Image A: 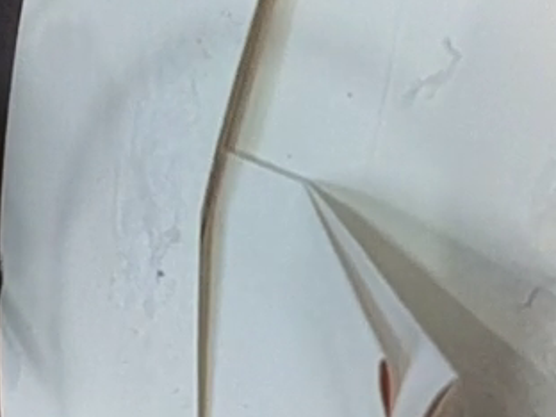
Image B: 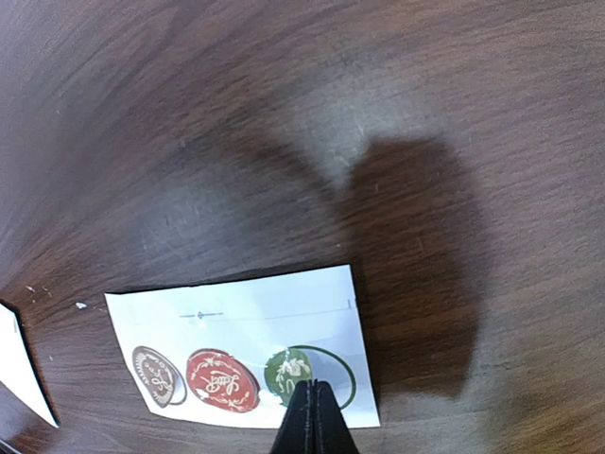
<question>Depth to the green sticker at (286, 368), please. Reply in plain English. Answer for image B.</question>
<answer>The camera is separated from the green sticker at (286, 368) by 10.8 centimetres.</answer>
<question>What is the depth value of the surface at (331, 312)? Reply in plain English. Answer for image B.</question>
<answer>The depth at the surface at (331, 312) is 10.1 centimetres.</answer>
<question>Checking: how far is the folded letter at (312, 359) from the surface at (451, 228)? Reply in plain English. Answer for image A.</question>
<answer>Measured in 3D, the distance from the folded letter at (312, 359) to the surface at (451, 228) is 3.4 centimetres.</answer>
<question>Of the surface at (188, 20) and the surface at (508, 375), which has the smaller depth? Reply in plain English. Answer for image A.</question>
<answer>The surface at (188, 20) and the surface at (508, 375) differ in depth, and the closer of them is the surface at (508, 375).</answer>
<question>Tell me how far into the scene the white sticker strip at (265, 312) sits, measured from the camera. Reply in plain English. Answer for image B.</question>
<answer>Looking through the camera, the white sticker strip at (265, 312) is about 10.7 centimetres away.</answer>
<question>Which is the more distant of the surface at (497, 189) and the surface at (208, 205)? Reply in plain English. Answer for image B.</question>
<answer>Of the surface at (497, 189) and the surface at (208, 205), the more remote from the camera is the surface at (208, 205).</answer>
